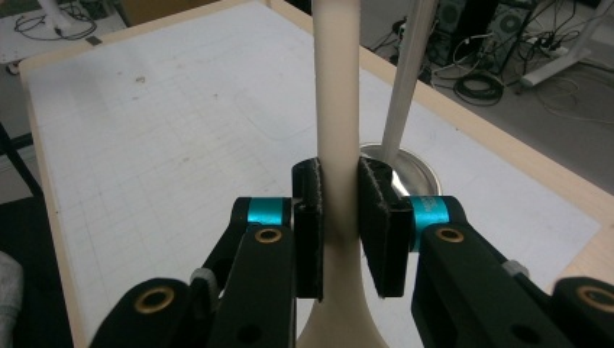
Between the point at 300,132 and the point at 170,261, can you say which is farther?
the point at 300,132

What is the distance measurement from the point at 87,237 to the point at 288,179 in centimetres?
24.3

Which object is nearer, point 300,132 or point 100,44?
point 300,132

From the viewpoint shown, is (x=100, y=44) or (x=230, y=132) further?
(x=100, y=44)

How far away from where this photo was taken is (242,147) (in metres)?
0.44

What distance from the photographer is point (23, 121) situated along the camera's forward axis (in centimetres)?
158.1

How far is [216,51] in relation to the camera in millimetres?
614

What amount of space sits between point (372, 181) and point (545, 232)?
0.35m

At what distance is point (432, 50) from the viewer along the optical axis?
65.54 inches

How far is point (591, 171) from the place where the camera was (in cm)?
120.5

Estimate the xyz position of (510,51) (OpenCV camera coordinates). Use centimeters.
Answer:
(98.0, -58.6, 150.3)

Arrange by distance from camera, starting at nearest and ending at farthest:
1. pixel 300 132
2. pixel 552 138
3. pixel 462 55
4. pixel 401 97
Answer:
1. pixel 401 97
2. pixel 300 132
3. pixel 552 138
4. pixel 462 55

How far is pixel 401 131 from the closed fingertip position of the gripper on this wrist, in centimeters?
22.0

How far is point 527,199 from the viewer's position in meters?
0.37

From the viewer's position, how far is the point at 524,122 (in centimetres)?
138.5

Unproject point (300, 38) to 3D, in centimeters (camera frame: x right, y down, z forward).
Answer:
(-1.3, -27.4, 63.7)

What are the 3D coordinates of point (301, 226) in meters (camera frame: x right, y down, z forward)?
(-0.001, 0.013, 0.077)

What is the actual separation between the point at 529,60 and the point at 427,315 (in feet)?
6.84

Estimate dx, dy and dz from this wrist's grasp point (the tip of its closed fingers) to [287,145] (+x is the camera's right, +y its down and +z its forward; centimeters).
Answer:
(-3.6, -4.5, 32.9)

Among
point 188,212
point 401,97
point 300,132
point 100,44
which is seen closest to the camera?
point 401,97

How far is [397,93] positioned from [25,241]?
576mm

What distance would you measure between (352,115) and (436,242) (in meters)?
0.05

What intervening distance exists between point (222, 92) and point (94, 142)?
0.20 m

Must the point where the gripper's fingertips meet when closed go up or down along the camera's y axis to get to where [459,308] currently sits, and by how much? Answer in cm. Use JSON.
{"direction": "down", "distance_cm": 1.6}

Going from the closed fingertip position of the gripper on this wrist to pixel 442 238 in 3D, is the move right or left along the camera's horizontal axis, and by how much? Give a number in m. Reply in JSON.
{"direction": "right", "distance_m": 0.020}

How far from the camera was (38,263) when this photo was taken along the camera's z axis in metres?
0.45

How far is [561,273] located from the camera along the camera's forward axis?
31.4 centimetres
